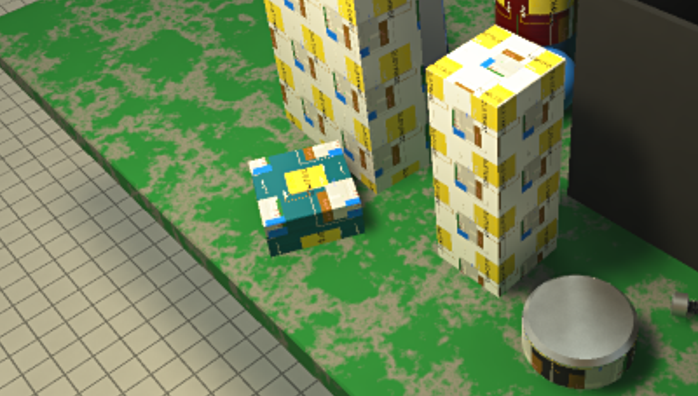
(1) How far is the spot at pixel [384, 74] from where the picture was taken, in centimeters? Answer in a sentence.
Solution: The depth is 76.5 cm.
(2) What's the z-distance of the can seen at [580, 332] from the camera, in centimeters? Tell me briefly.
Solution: Roughly 66.6 cm.
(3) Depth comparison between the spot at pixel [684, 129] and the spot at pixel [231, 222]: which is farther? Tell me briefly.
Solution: Looks like the spot at pixel [231, 222].
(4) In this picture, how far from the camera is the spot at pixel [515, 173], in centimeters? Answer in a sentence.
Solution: I'd say 66.6 cm.
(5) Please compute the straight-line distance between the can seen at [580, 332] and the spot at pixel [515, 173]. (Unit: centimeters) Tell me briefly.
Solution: Just about 12.4 cm.
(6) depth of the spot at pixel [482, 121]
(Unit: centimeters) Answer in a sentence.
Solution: The camera is 62.8 cm from the spot at pixel [482, 121].
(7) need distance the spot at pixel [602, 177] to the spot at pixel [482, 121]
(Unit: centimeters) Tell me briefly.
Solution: About 18.6 cm, straight-line.
